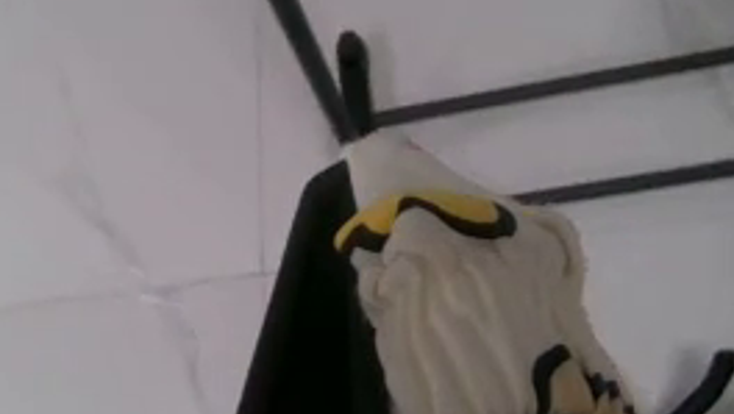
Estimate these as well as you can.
Question: From where this photo was taken, how far away is the surface at (446, 20), in meters? Return JSON.
Answer: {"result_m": 1.156}

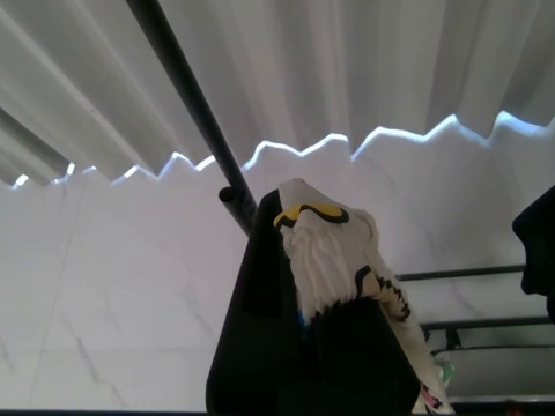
Question: From where this photo was taken, how far away is the surface at (195, 44), in meters? Return JSON.
Answer: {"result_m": 0.974}

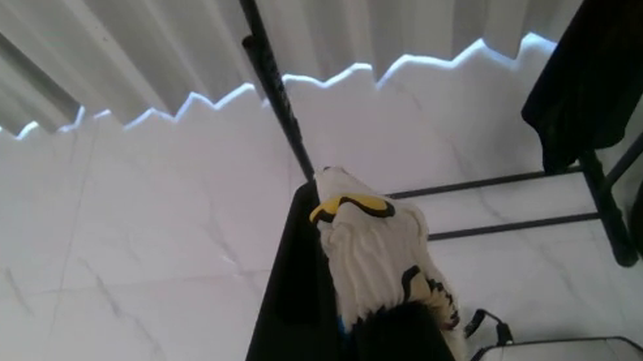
Question: From where this photo was taken, how far away is the surface at (175, 91), in meters? Return JSON.
Answer: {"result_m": 1.510}

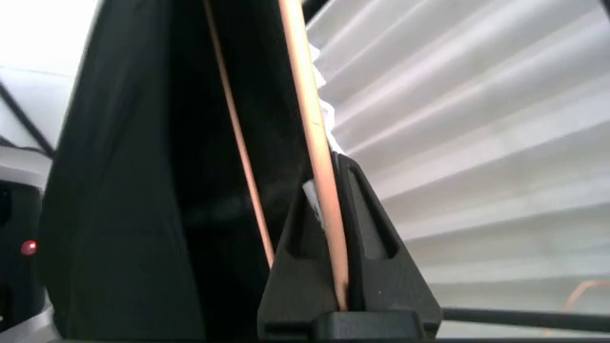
Question: From where this photo was taken, how far away is the surface at (496, 212), in meters? Return JSON.
Answer: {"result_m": 0.943}

